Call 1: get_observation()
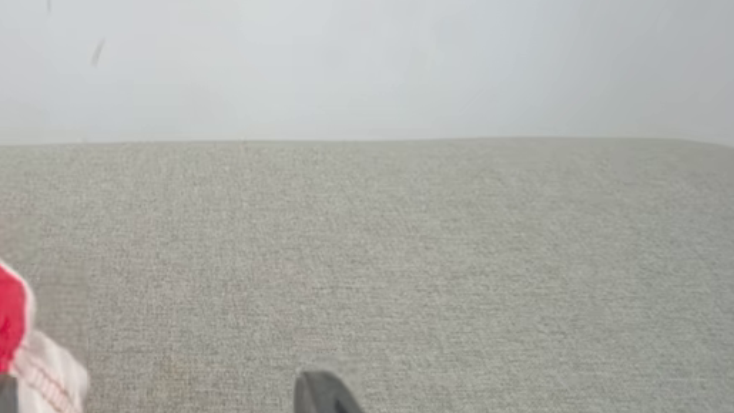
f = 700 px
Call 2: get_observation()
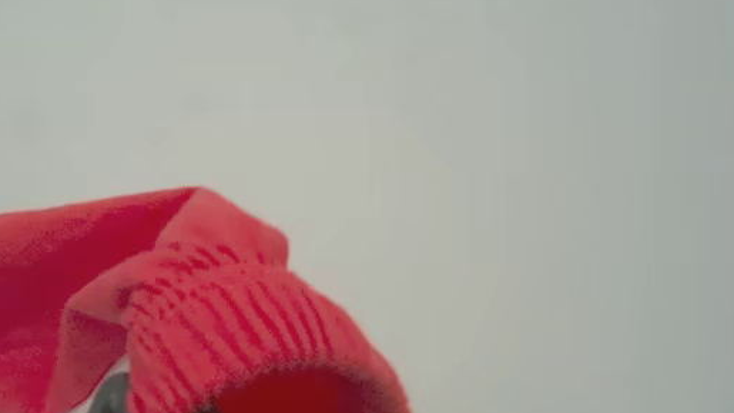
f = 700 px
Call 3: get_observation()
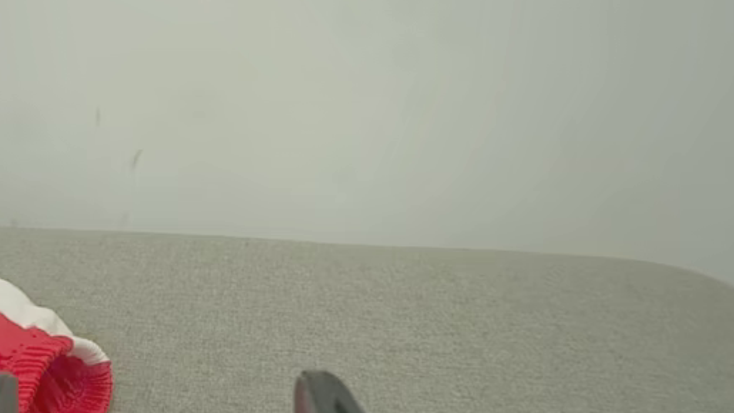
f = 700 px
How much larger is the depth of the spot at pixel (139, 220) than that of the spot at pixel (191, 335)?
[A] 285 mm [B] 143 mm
A
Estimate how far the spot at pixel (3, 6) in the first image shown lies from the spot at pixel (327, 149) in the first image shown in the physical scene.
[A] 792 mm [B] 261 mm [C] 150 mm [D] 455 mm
B
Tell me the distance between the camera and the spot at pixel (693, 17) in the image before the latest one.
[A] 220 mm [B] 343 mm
B
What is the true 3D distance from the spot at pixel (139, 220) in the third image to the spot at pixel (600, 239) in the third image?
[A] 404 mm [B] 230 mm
A
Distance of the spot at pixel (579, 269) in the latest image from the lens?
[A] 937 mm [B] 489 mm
B
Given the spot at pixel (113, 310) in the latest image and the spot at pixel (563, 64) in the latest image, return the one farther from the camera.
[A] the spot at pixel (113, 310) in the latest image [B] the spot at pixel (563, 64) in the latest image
B
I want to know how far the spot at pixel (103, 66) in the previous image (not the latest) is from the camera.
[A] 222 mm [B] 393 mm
B
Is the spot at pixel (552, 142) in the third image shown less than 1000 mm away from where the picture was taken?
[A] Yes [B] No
A
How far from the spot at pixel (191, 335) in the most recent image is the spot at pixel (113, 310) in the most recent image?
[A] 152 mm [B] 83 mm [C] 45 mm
C
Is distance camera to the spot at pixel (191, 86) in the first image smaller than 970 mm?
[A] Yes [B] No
A
